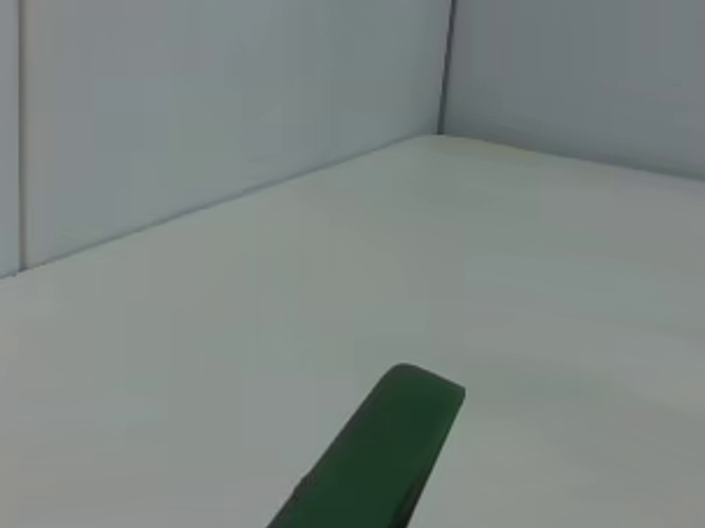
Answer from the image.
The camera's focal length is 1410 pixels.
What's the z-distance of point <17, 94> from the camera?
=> 540mm.
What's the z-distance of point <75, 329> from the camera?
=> 516mm.
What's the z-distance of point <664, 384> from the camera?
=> 515mm.
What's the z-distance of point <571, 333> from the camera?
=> 559mm.
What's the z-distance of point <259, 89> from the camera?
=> 701mm.
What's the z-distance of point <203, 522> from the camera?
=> 386mm.
